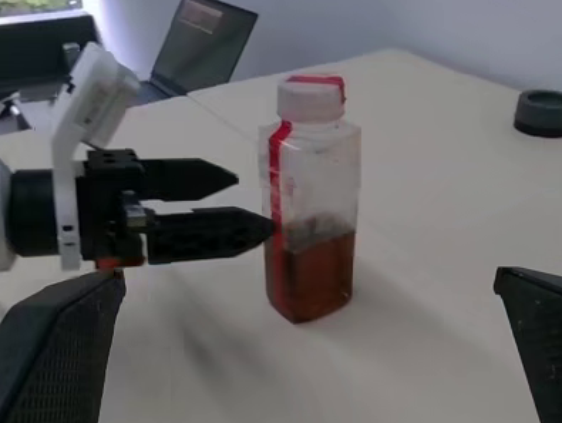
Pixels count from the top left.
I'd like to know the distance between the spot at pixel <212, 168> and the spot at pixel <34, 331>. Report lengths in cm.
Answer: 30.4 cm.
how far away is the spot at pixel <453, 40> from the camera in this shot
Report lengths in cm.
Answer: 80.3 cm.
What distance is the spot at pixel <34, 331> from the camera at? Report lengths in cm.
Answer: 6.9 cm.
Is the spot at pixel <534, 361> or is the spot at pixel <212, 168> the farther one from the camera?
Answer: The spot at pixel <212, 168>.
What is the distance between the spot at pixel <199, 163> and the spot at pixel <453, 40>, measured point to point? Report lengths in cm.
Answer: 56.6 cm.
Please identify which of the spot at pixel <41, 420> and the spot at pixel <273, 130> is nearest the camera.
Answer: The spot at pixel <41, 420>.
